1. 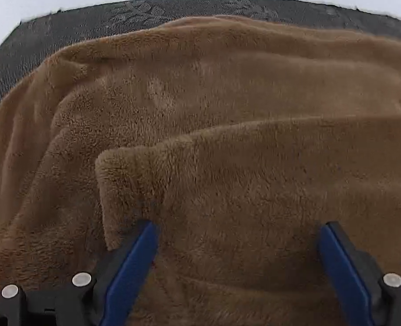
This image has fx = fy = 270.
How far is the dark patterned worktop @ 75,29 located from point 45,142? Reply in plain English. The dark patterned worktop @ 75,29 and point 45,142 are 205 mm apart.
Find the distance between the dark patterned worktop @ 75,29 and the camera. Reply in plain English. The distance between the lens and the dark patterned worktop @ 75,29 is 285 mm.
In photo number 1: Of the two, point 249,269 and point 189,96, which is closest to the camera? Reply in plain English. For point 249,269 versus point 189,96, closer to the camera is point 249,269.
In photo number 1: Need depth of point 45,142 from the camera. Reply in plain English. Seen from the camera, point 45,142 lies at a depth of 157 mm.
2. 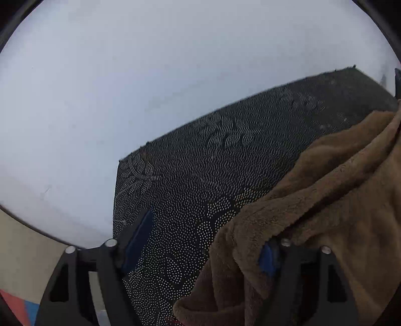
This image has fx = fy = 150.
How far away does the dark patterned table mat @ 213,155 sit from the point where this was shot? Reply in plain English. In this image, the depth of the dark patterned table mat @ 213,155 is roughly 196 mm.
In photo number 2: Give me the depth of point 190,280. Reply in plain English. The distance between the camera and point 190,280 comes out to 122 mm.
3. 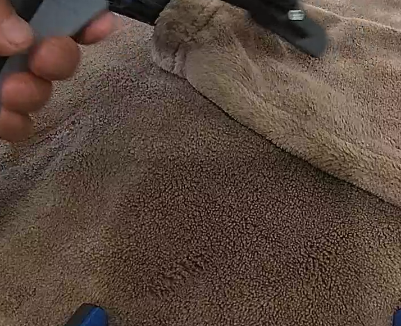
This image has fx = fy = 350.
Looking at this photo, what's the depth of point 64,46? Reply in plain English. Point 64,46 sits 116 mm from the camera.
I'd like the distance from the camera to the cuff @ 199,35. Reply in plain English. The depth of the cuff @ 199,35 is 194 mm.
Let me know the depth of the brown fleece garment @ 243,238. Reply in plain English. In this image, the depth of the brown fleece garment @ 243,238 is roughly 132 mm.
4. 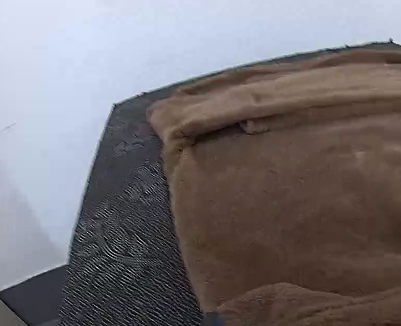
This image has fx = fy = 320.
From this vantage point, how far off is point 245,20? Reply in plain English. From where the picture was taken, point 245,20 is about 723 mm away.
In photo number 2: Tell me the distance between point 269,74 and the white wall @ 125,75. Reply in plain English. The Euclidean distance from point 269,74 to the white wall @ 125,75 measures 246 mm.
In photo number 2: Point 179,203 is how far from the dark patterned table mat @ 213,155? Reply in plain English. distance from the dark patterned table mat @ 213,155 to point 179,203 is roughly 73 mm
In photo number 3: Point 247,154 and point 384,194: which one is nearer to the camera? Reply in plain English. Of point 384,194 and point 247,154, the one nearer the lens is point 384,194.
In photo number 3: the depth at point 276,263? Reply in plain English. The scene depth at point 276,263 is 123 mm.
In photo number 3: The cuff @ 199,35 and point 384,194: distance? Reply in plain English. Straight-line distance, the cuff @ 199,35 to point 384,194: 134 mm.
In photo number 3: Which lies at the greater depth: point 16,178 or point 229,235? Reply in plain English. Of the pair point 16,178 and point 229,235, the one farther out is point 16,178.
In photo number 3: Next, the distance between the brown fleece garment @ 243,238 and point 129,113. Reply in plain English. Measured in 3D, the distance from the brown fleece garment @ 243,238 to point 129,113 is 101 mm.
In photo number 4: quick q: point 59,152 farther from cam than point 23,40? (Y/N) Y
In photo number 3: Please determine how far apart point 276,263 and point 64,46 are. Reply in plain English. The estimated distance from point 64,46 to point 276,263 is 113 mm.
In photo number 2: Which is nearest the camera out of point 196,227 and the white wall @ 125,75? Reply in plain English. Out of point 196,227 and the white wall @ 125,75, closest to the camera is point 196,227.
